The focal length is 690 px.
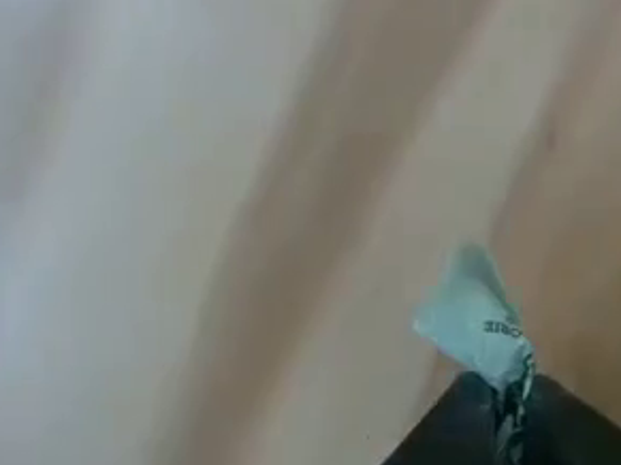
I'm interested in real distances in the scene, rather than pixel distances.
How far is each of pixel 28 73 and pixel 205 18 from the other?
0.042 meters

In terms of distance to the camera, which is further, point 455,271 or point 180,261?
point 180,261

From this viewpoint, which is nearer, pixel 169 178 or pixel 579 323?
pixel 579 323

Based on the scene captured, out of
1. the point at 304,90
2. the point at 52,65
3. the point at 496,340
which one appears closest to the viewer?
the point at 496,340

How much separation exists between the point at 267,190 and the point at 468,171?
0.038 m

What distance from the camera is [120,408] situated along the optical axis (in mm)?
145

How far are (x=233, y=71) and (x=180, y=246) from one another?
0.114 feet

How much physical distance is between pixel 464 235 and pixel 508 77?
2.8cm

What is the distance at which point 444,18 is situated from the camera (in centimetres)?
11.9

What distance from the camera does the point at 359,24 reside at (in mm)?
126

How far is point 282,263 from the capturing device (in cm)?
13.1

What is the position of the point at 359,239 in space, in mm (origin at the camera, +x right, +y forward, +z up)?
(9, 125, -1)

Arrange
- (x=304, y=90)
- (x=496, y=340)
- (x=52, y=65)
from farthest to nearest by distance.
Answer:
(x=52, y=65) > (x=304, y=90) > (x=496, y=340)

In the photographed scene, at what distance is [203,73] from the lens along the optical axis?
13.9 cm

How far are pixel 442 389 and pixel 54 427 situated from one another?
0.083m

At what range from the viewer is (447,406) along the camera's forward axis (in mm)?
89

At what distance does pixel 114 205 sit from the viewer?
147 millimetres

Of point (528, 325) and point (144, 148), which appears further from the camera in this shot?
point (144, 148)

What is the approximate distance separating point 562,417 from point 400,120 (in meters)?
0.061

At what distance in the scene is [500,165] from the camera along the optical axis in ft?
0.375

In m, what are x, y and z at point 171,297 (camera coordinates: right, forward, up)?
(-0.026, 0.141, -0.013)

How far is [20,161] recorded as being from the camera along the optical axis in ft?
0.513

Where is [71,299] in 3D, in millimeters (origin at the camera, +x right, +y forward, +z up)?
(-47, 150, -14)
